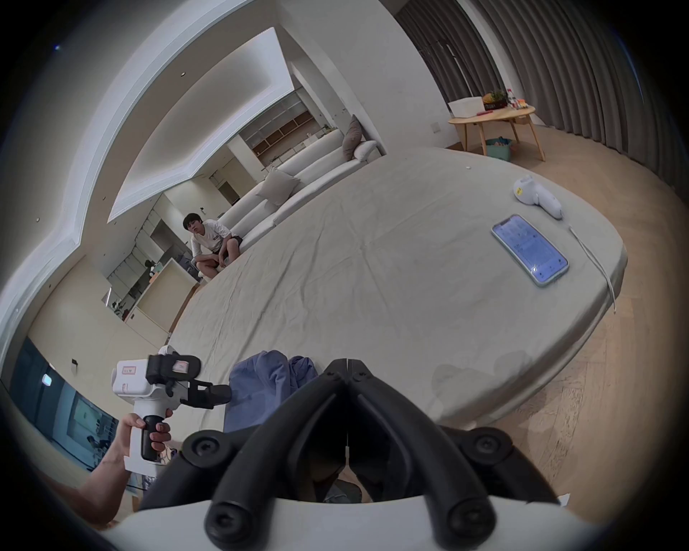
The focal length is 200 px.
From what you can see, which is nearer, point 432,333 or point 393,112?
point 432,333

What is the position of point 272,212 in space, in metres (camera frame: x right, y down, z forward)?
(-0.931, -0.826, 2.473)

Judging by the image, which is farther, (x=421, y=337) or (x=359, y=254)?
(x=359, y=254)

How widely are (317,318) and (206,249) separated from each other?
8.343ft

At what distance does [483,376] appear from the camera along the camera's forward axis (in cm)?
18.8

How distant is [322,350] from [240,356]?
0.885 feet

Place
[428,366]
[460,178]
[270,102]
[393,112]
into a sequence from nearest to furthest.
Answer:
[428,366], [460,178], [393,112], [270,102]

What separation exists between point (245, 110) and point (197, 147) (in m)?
1.59

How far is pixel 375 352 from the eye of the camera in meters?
0.29

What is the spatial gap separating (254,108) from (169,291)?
16.253 feet

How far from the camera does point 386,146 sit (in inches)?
63.87

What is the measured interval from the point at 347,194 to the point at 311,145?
6.357 feet

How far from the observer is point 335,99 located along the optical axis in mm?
2734

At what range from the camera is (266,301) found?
57.5cm

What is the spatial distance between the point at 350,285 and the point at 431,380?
10.06 inches

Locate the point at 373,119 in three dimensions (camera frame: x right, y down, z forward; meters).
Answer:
(0.262, -1.380, 1.454)

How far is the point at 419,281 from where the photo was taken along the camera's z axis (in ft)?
1.10

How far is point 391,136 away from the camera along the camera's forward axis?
156.5 centimetres

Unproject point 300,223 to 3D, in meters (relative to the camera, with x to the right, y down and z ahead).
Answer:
(-0.200, -0.240, 0.911)

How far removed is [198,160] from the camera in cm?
433.5

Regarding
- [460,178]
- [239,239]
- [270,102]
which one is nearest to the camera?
[460,178]

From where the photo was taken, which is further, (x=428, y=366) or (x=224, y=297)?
(x=224, y=297)

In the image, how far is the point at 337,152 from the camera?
7.120 feet
